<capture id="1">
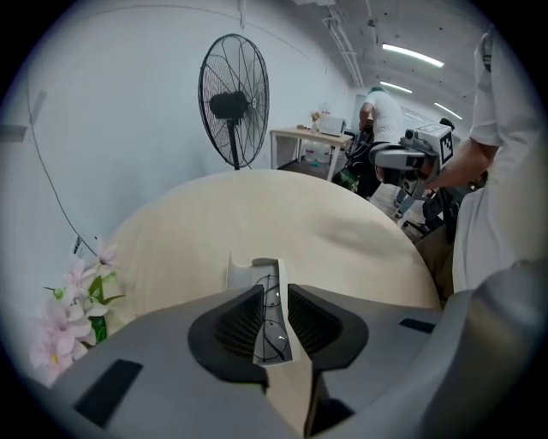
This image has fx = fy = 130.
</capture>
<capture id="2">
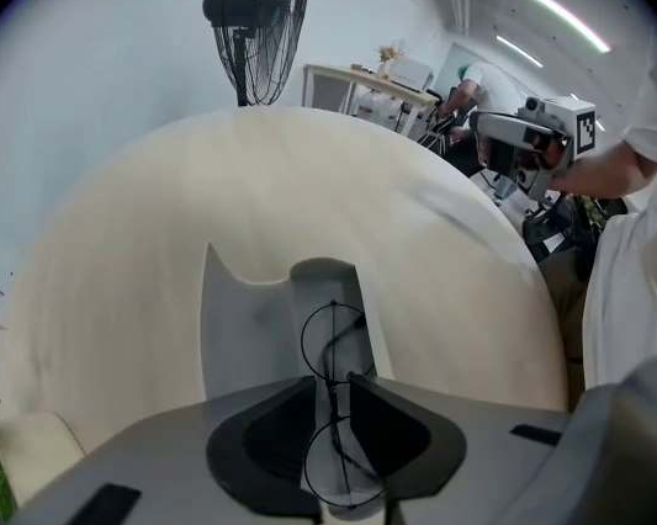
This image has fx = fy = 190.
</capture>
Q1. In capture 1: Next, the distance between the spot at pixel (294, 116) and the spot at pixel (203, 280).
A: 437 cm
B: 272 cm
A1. B: 272 cm

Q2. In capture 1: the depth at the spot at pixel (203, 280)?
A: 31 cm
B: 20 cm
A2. B: 20 cm

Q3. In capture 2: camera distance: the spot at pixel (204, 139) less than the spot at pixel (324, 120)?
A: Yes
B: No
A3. A: Yes

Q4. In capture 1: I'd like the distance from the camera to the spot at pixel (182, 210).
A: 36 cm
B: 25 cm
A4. A: 36 cm

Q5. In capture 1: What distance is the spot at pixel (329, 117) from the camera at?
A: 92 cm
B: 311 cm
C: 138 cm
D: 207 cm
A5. C: 138 cm

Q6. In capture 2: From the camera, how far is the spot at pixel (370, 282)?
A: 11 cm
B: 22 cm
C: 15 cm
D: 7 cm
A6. C: 15 cm

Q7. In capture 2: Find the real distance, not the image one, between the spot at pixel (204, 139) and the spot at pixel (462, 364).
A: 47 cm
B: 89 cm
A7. A: 47 cm

